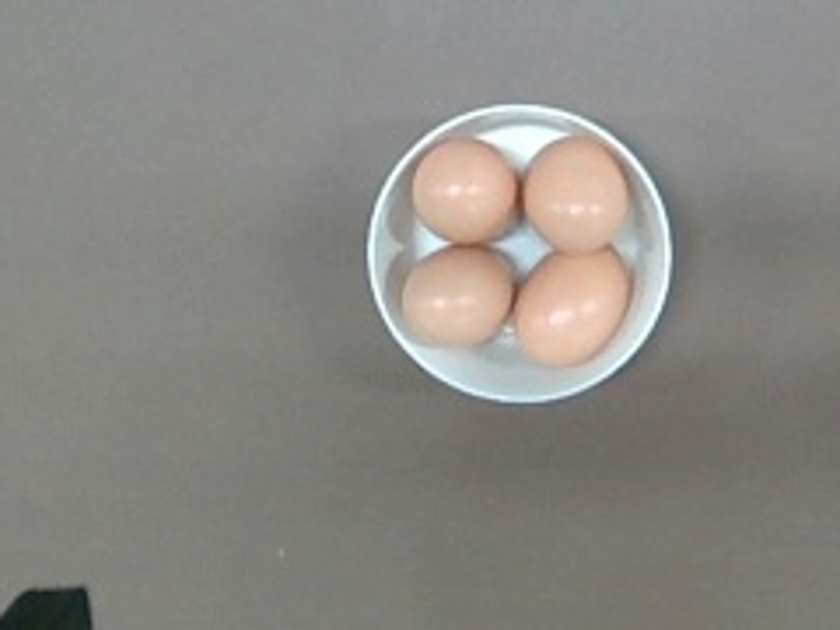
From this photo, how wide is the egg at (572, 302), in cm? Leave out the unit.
4.4
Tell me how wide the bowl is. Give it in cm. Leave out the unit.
12.0
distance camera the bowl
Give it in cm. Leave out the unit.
54.4
